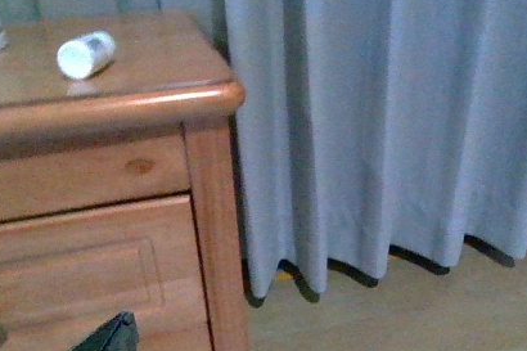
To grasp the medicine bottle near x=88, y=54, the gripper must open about 3.0 centimetres.
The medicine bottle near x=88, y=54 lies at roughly 42.1 centimetres from the camera.
